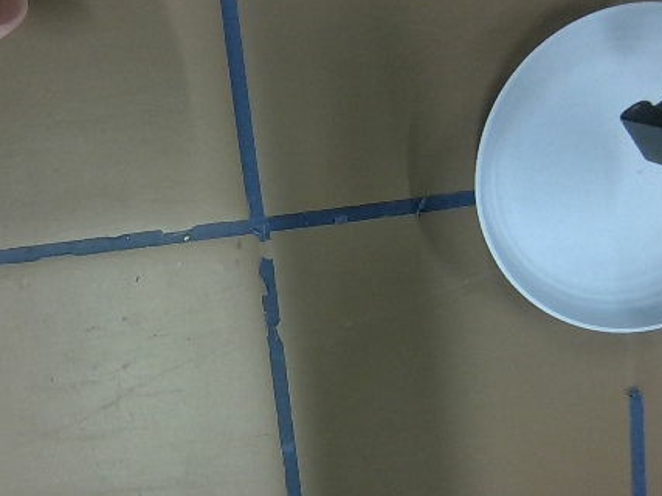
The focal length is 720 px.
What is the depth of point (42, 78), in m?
0.443
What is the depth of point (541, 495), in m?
0.502
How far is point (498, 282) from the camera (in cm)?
47.4
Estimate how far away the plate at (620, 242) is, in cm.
44.9
